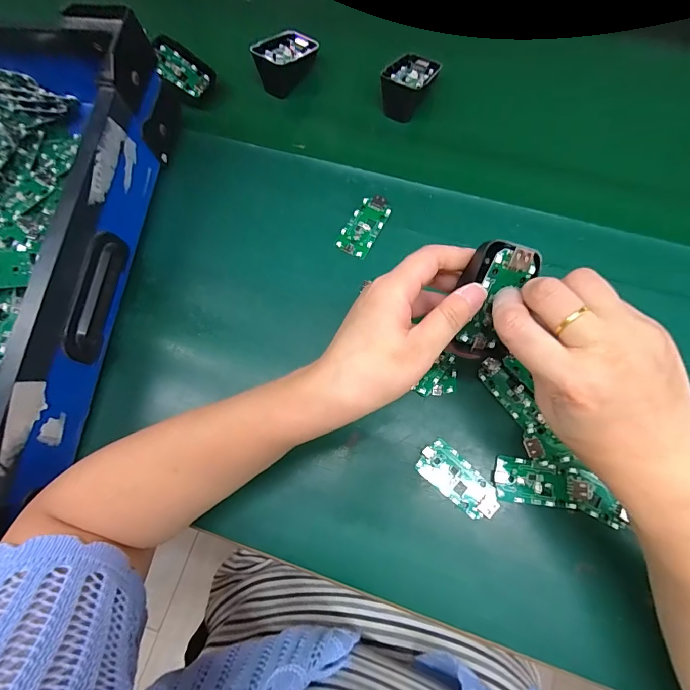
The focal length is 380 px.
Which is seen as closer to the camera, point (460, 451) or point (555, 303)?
point (555, 303)

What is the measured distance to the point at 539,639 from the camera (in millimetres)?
255

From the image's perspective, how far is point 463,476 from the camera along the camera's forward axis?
290 millimetres

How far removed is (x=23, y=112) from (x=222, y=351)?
1.088 ft

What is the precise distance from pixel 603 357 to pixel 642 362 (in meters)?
0.018

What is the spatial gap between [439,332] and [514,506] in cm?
16.5

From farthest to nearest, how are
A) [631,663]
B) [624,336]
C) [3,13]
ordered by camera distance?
1. [3,13]
2. [631,663]
3. [624,336]

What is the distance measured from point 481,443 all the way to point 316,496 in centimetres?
13.5

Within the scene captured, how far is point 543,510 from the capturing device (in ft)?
0.920

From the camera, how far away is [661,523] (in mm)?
187

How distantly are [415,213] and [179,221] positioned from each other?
22.7cm

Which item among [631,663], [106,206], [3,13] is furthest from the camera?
[3,13]

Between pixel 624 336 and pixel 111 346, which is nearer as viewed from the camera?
pixel 624 336

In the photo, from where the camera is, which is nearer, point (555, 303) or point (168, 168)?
point (555, 303)

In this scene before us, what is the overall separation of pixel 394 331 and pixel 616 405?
0.107 m

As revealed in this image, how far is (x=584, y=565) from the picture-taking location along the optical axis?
0.268 m

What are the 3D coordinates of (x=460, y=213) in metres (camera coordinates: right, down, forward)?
(0.107, -0.122, 0.353)

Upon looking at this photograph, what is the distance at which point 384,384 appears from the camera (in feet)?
0.641

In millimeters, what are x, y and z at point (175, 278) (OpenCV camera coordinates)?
(-157, -61, 354)

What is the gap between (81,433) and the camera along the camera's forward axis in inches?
12.16

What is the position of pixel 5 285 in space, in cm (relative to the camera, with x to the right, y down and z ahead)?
(-28.9, -5.1, 32.4)

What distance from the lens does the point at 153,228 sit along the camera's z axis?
0.366 m

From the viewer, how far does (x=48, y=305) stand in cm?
26.4
